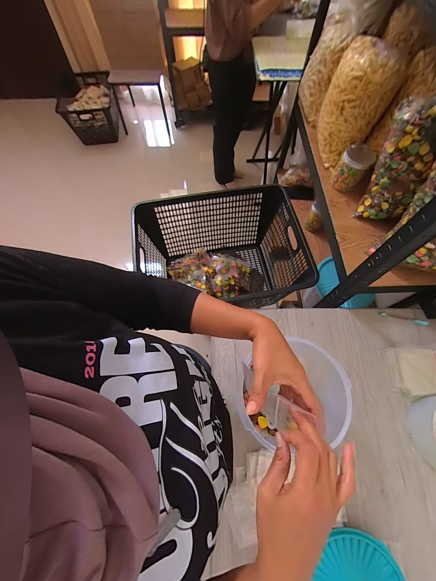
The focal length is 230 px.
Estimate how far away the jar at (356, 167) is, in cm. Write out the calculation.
Opposite edges: (368, 146), (333, 187)
Real span ~ 17.1 cm
Span in the image = sqrt((368 - 333)**2 + (187 - 146)**2) = 54 px
Depth = focal length * real span / span in the image = 230 * 17.1 / 54 = 72.8 cm
